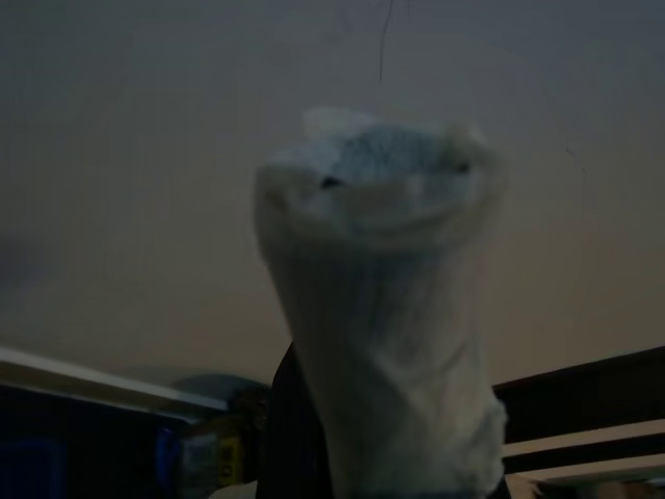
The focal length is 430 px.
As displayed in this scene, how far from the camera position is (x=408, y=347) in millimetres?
77

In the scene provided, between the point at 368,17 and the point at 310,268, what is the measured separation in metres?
0.253

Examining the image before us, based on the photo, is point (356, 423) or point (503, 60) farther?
point (503, 60)

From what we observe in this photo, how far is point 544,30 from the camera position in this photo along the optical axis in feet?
0.972

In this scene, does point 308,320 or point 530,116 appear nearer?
point 308,320

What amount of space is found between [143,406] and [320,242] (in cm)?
93.1

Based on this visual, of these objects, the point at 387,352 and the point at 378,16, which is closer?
the point at 387,352

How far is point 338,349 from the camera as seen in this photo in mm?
78

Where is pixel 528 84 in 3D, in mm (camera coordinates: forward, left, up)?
(327, -149, 125)

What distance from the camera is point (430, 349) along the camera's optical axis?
7.9 cm

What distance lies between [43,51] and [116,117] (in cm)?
5.9

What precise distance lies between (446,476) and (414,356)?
2.2 cm

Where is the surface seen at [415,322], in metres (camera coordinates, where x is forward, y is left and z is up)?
(0.078, -0.014, -0.014)

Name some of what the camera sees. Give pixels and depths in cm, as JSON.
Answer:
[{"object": "brush handle", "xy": [386, 311], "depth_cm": 7.6}]

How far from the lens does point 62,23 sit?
264mm

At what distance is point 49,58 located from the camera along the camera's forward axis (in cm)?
28.0

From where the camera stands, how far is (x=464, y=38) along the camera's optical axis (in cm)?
29.4

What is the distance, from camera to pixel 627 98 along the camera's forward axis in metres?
0.342
